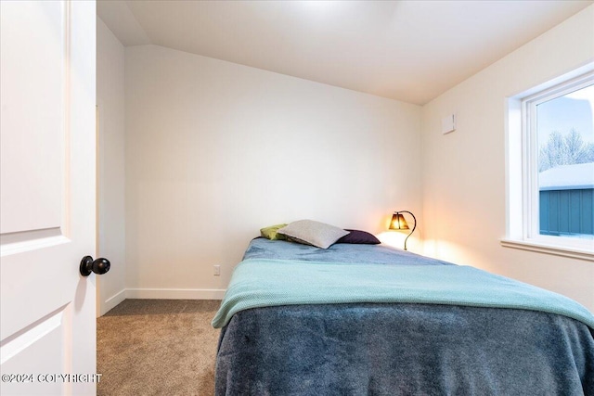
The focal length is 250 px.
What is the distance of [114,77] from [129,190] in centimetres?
114

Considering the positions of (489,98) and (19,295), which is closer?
(19,295)

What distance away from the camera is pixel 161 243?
8.85 feet

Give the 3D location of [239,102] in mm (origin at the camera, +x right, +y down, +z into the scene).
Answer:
(-637, -1066, 2830)

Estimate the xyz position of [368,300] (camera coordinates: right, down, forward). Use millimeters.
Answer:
(263, 382, 940)

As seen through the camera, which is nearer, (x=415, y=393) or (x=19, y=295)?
(x=19, y=295)

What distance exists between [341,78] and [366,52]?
53cm

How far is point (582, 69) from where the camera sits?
160cm

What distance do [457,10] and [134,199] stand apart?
3207 millimetres

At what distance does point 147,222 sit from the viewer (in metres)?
2.68

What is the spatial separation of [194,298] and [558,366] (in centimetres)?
275

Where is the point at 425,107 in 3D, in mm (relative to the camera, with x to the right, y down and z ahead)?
(1570, -1111, 3100)

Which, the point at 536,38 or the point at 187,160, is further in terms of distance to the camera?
the point at 187,160

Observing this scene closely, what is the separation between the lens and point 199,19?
2.20 m

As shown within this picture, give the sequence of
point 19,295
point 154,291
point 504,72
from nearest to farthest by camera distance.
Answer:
point 19,295 → point 504,72 → point 154,291

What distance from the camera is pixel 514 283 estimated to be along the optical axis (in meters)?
1.16

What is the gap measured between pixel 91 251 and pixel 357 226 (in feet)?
8.60

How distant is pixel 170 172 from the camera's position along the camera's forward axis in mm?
2719

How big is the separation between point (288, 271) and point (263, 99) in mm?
2214

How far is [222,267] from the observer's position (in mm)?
2754

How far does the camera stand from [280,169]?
2.87 meters

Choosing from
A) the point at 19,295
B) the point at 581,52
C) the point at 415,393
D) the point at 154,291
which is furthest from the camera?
the point at 154,291

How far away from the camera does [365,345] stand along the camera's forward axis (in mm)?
896
